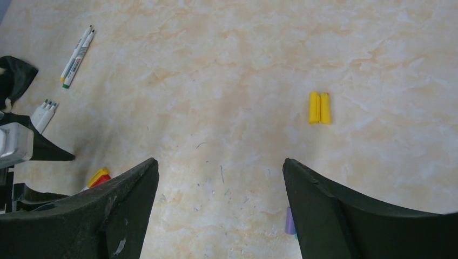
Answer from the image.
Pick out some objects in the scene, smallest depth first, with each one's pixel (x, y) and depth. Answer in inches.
1. yellow marker: [325, 117]; 11.6 in
2. yellow marker: [315, 103]; 11.8 in
3. white marker: [81, 54]; 18.7 in

